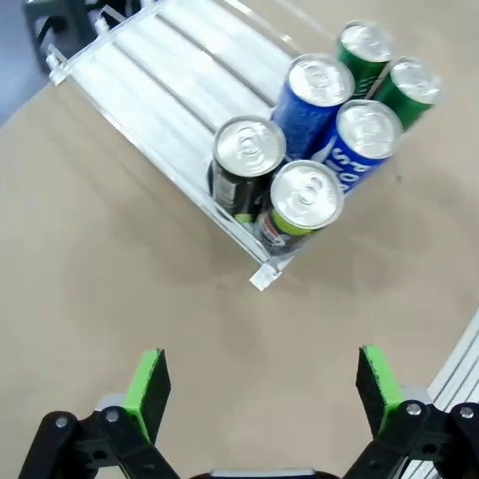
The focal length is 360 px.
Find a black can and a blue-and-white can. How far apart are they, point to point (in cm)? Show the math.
Black can: pixel (249, 145), depth: about 25.3 cm
Blue-and-white can: pixel (360, 140), depth: about 24.9 cm
Gap across the image: about 8.1 cm
Depth gap = 25.3 - 24.9 = 0.4 cm
Total distance = sqrt(gap across the image^2 + depth gap^2) = sqrt(8.1^2 + 0.4^2) = 8.1 cm
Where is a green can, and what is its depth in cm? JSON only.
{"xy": [409, 90], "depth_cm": 26.7}
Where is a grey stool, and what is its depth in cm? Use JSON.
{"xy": [64, 15], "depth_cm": 103.3}
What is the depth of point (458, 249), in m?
0.403
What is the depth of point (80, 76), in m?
0.373
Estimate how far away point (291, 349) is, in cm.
35.1
